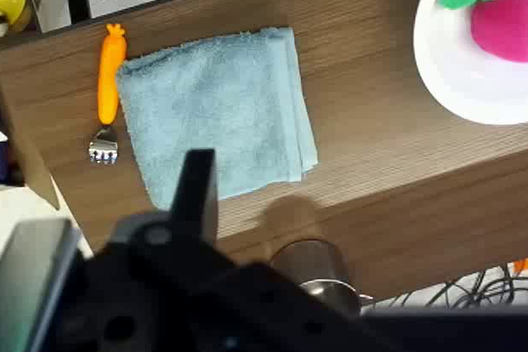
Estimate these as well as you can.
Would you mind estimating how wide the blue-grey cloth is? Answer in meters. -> 0.160m
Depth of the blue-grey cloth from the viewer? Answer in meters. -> 0.551m
